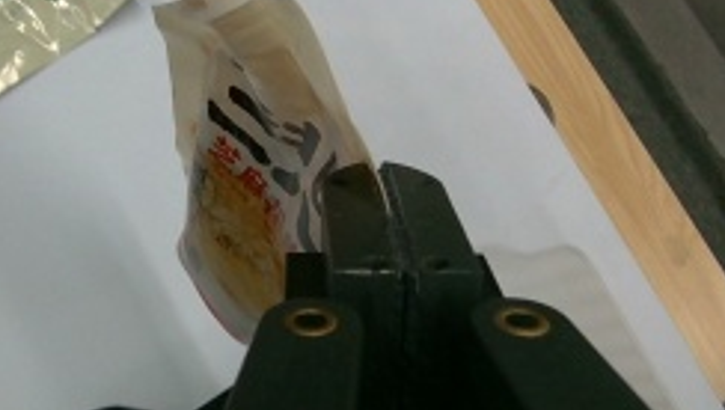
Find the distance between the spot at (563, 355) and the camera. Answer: Looks like 3 inches.
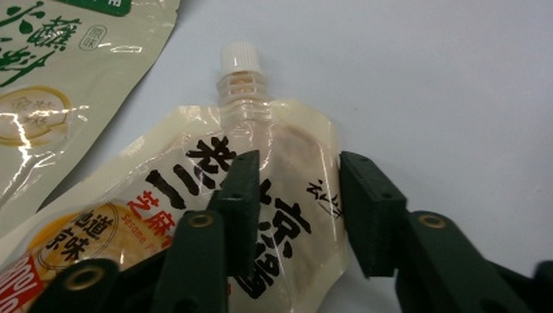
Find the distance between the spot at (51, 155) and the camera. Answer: Looks like 4 inches.
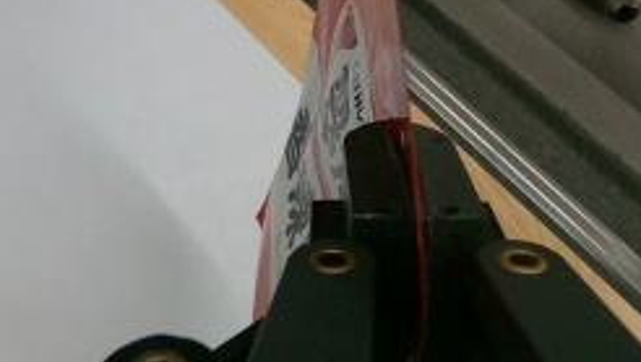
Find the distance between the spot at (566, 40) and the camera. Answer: Looks like 60 inches.
